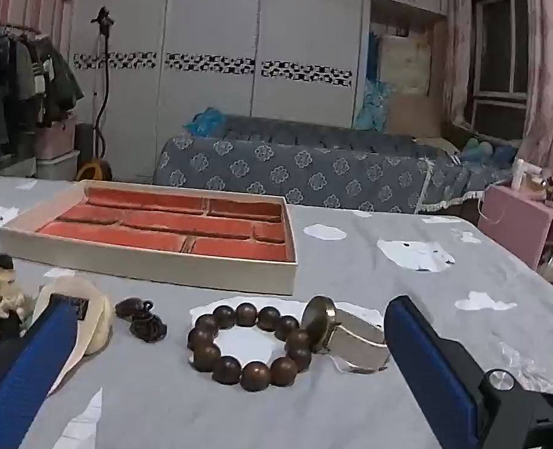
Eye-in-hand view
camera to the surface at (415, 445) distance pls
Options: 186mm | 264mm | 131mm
186mm
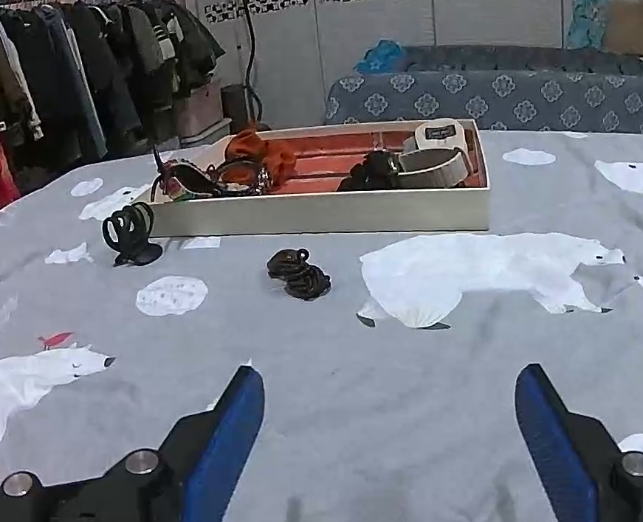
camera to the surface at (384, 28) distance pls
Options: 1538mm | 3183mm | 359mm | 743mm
3183mm
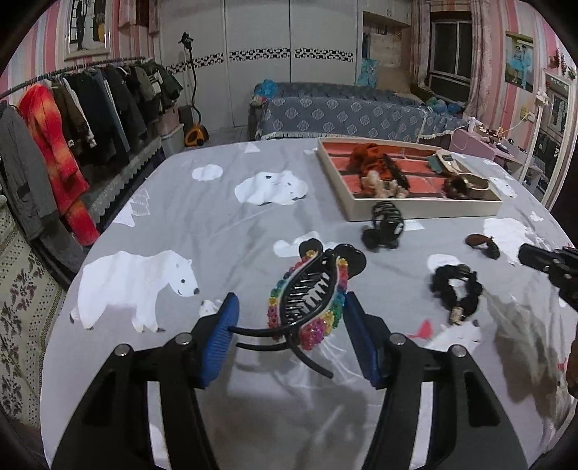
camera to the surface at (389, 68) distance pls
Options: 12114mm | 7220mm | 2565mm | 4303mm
2565mm
